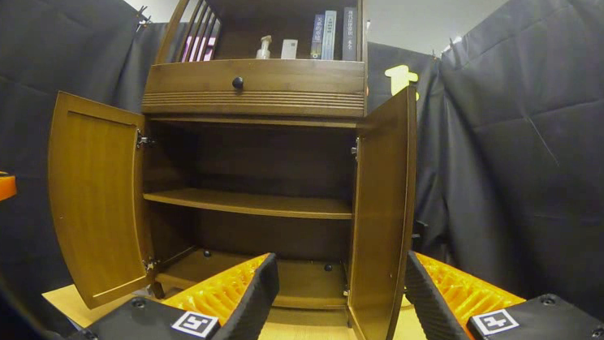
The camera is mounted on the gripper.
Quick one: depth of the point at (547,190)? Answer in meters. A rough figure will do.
approximately 0.51 meters

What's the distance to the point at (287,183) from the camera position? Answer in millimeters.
approximately 814 millimeters

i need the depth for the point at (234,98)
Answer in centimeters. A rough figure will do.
approximately 54 centimeters

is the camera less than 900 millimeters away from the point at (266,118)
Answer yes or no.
yes

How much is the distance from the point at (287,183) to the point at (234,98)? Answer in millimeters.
approximately 371 millimeters

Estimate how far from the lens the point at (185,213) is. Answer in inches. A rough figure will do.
approximately 32 inches

